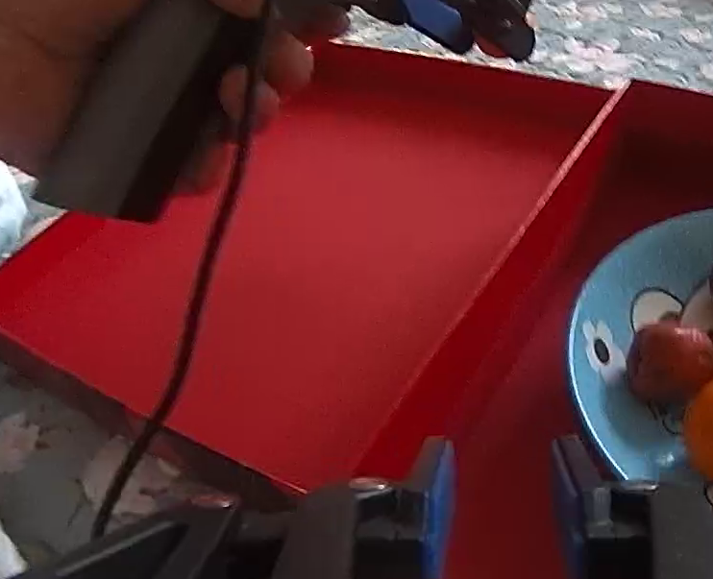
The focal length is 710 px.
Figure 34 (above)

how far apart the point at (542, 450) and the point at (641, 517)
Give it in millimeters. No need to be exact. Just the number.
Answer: 166
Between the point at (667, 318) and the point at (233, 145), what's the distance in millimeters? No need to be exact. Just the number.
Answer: 194
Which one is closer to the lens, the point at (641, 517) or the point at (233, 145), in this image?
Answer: point at (641, 517)
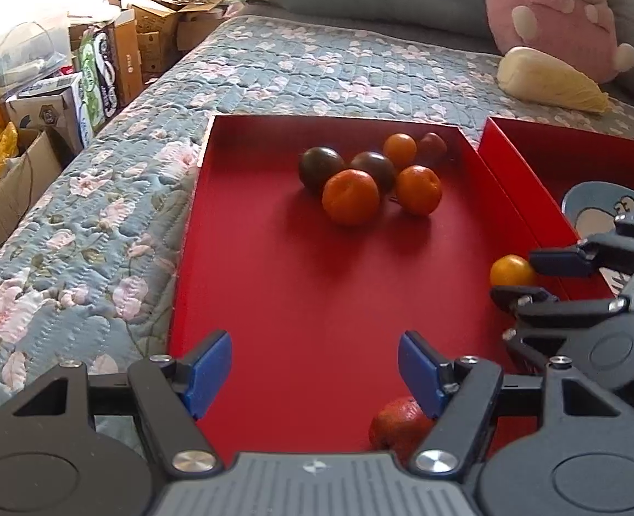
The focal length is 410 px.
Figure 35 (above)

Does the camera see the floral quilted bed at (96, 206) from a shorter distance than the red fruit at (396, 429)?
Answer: No.
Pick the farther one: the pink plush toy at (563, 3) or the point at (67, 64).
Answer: point at (67, 64)
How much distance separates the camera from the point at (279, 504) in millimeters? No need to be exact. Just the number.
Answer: 50
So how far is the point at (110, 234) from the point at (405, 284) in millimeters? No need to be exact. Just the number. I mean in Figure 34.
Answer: 180
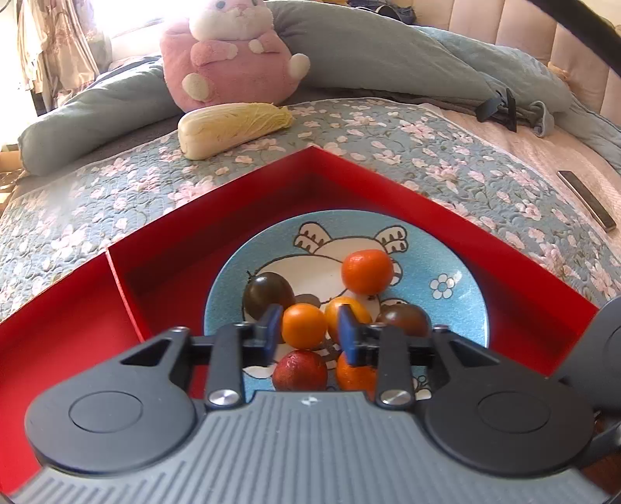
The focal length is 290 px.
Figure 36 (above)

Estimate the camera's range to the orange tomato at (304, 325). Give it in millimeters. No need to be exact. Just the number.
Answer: 181
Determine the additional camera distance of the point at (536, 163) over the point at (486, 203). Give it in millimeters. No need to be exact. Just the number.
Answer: 104
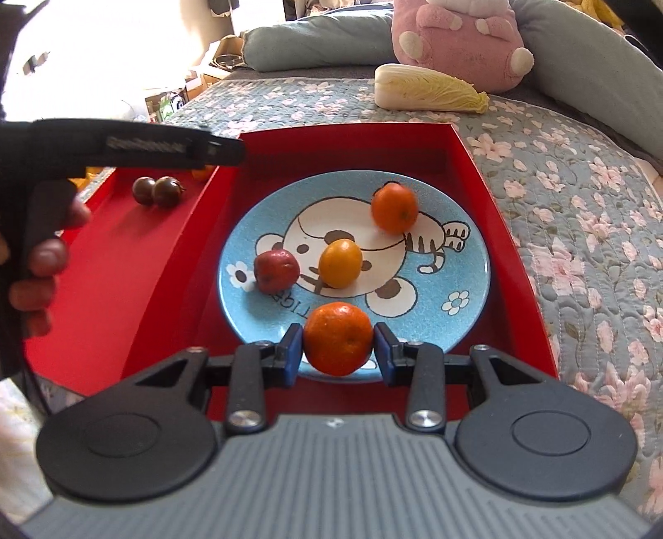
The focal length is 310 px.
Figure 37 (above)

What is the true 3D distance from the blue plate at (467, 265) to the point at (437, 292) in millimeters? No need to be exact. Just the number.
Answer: 31
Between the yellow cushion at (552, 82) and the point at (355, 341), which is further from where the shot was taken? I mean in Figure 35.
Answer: yellow cushion at (552, 82)
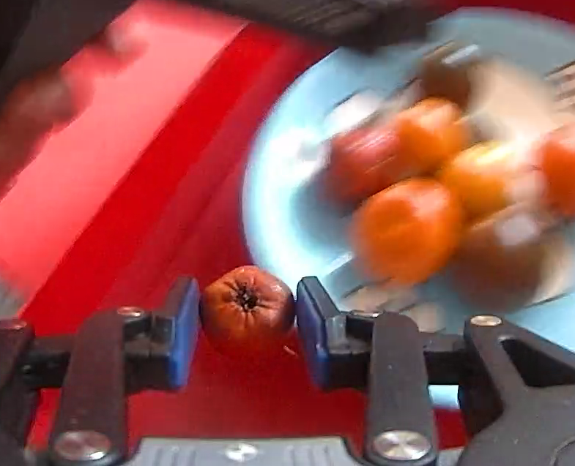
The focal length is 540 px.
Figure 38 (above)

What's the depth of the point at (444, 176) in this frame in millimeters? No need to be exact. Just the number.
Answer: 207
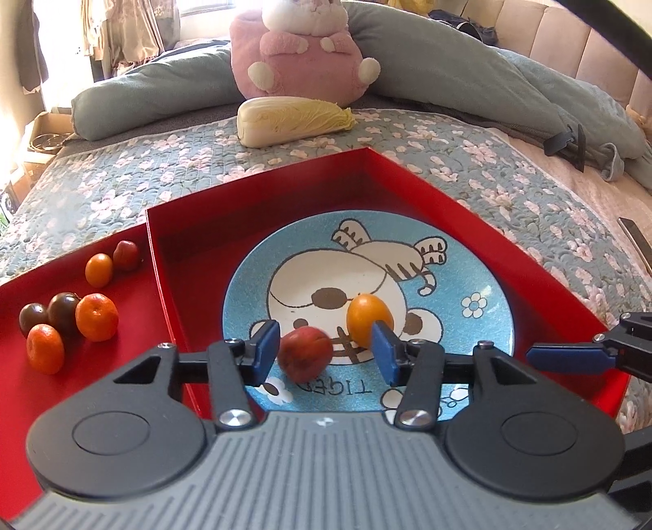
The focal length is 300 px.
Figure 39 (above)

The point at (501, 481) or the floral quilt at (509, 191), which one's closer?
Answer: point at (501, 481)
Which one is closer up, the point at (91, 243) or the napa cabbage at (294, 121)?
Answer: point at (91, 243)
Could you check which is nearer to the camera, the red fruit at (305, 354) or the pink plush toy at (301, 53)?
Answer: red fruit
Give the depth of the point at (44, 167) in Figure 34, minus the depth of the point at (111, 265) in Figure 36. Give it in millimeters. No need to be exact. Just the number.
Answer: 37
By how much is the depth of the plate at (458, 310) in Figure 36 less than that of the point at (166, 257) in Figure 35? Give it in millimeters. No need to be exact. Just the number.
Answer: 65
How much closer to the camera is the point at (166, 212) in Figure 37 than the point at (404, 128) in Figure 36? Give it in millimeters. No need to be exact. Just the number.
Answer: 150
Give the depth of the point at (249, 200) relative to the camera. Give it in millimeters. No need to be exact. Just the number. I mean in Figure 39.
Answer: 272
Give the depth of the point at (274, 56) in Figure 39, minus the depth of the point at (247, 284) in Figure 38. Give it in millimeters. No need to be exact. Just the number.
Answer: 388
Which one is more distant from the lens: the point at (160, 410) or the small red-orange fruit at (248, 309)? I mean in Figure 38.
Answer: point at (160, 410)
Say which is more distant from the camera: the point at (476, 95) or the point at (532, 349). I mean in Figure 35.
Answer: point at (476, 95)
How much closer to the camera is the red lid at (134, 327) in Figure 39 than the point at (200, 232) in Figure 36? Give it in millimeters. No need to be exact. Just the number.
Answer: 47
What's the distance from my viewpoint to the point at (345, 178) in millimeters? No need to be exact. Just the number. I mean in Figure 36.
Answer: 289
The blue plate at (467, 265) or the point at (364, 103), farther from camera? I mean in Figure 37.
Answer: point at (364, 103)
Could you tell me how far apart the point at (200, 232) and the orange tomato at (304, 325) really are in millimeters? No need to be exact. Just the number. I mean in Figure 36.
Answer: 136
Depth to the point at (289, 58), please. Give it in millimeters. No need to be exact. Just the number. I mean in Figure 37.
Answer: 685
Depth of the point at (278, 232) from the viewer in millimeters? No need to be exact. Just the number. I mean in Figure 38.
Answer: 208
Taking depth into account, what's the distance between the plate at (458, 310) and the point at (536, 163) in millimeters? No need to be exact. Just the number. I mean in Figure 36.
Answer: 467
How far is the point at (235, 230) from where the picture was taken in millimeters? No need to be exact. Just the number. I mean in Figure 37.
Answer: 246
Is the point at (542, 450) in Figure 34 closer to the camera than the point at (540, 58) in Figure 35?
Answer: Yes.
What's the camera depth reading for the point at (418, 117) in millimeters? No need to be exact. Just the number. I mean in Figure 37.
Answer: 447
